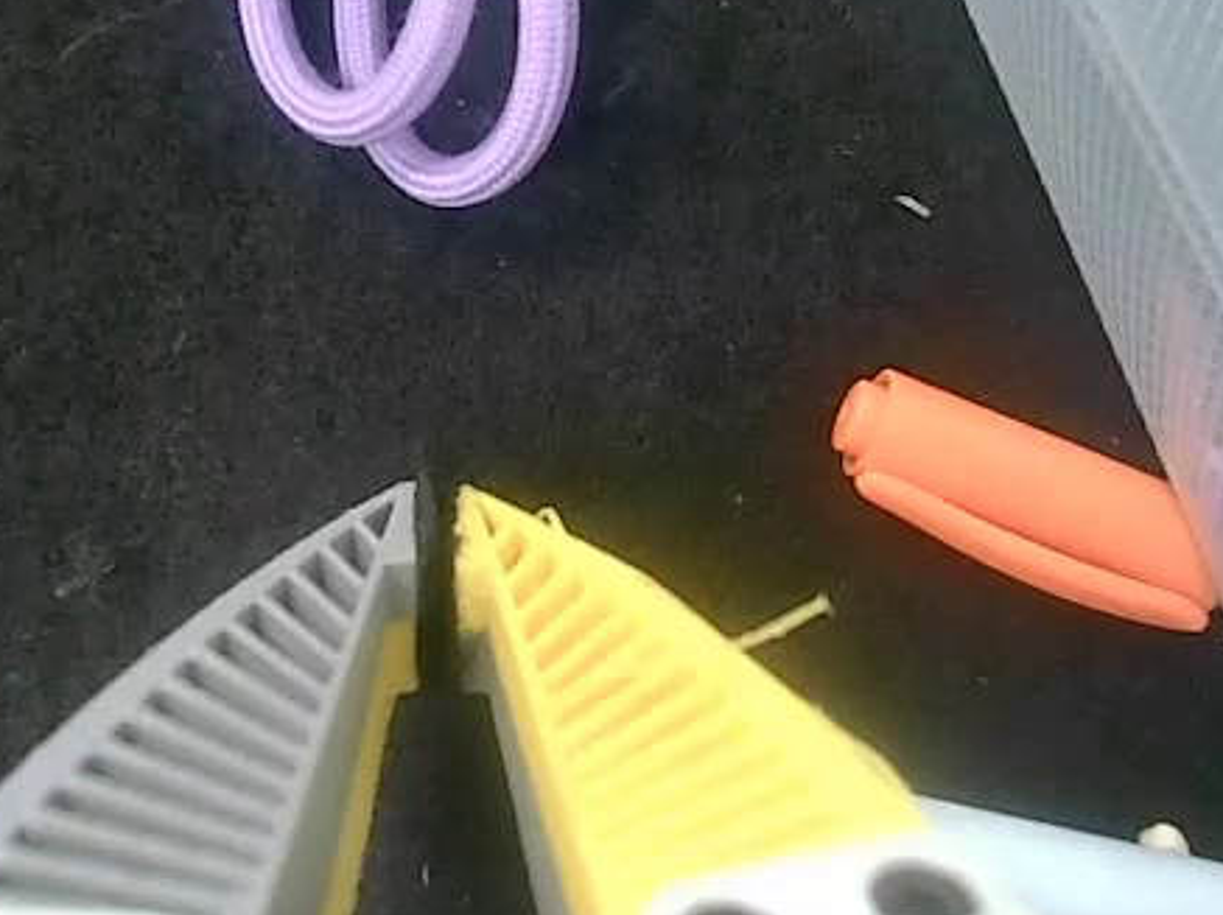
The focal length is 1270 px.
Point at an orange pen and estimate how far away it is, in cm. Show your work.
Pixel: (1014, 505)
Opposite edges: (832, 425), (1211, 578)
Span in the image = sqrt((1211 - 832)^2 + (578 - 425)^2) = 409 px
Real span ≈ 4.0 cm
Depth = focal length * real span / span in the image = 1270 * 4.0 / 409 = 12.4 cm
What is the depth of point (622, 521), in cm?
13.6
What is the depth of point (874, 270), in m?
0.138
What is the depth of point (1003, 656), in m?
0.135
